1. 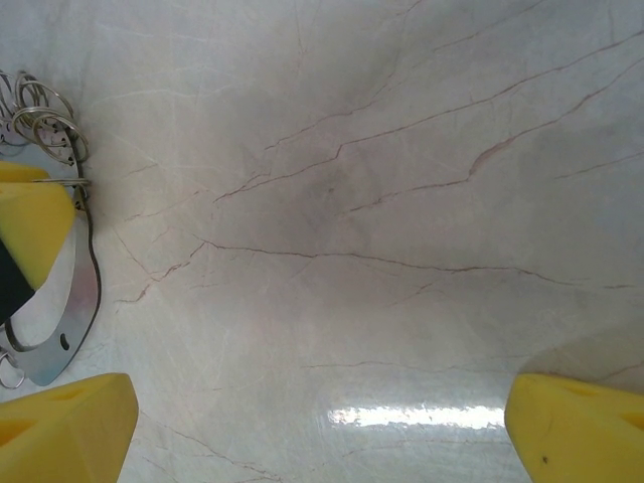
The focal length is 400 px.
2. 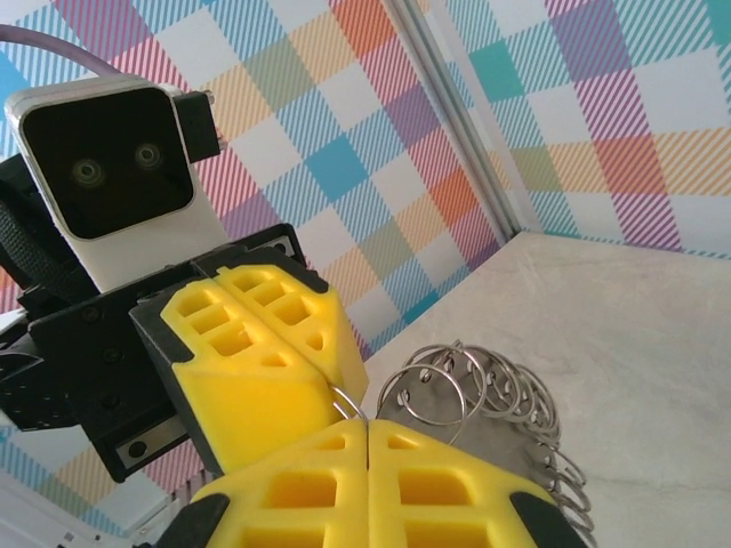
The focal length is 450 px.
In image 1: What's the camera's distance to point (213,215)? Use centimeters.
around 13.4 centimetres
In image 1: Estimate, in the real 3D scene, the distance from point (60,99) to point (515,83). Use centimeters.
around 18.2 centimetres
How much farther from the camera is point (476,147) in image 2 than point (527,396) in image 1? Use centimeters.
75.9 centimetres
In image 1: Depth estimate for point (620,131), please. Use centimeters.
around 7.4 centimetres
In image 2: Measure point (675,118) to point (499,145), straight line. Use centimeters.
around 31.6 centimetres
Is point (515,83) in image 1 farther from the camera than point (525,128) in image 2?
nope
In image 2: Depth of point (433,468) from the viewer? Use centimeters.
around 7.0 centimetres
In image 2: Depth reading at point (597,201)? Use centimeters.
around 69.6 centimetres
